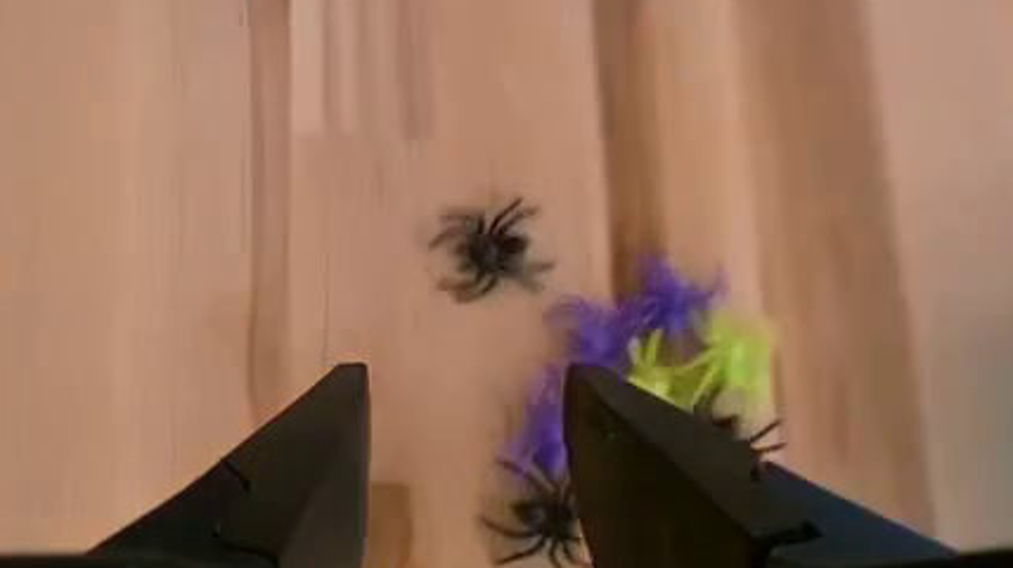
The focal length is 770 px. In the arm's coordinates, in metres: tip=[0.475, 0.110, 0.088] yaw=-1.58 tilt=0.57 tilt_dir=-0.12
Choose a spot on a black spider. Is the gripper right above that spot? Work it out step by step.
Black spider: at (493, 247)
Going straight down, the gripper lands at: (421, 406)
Gap right in the image ~ 0.021 m
Gap up in the image ~ 0.043 m
Image right, in the arm's axes = (cos(yaw), sin(yaw)) = (cos(-1.58), sin(-1.58)) = (-0.009, -1.000)
Image up, in the arm's axes = (-sin(yaw), cos(yaw)) = (1.000, -0.009)
Move = gap right * image right + gap up * image up = 0.021 * (-0.009, -1.000) + 0.043 * (1.000, -0.009) = (0.043, -0.021) m
New position = tip + move = (0.475, 0.110) + (0.043, -0.021) = (0.518, 0.089) m
Distance to move = sqrt(0.043**2 + (-0.021)**2) = 0.048 m
Lined up (within 0.02 m)? 0.048 >= 0.02, so no
